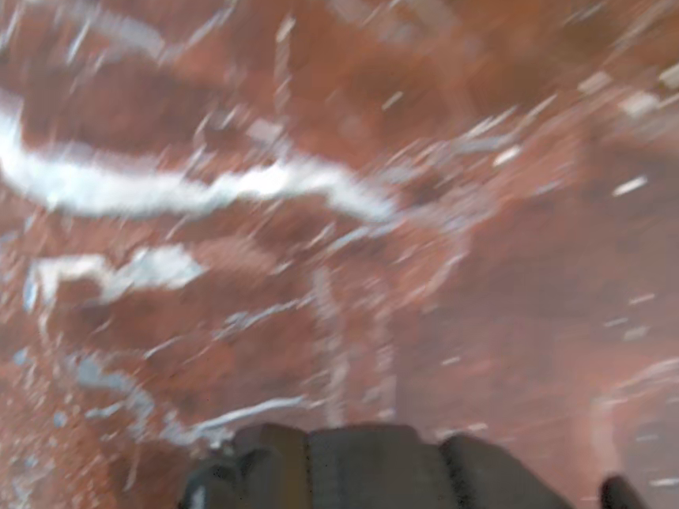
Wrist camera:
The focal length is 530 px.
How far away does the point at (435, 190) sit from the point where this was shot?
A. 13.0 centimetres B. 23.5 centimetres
A
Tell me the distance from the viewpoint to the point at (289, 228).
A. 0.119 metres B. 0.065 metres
A
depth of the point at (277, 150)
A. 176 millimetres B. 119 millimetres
B
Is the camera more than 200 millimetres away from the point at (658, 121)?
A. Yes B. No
B
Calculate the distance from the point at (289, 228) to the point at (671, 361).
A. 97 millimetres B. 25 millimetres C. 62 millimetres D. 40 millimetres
A
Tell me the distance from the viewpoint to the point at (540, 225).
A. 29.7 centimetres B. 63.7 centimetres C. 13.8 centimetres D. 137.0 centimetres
C
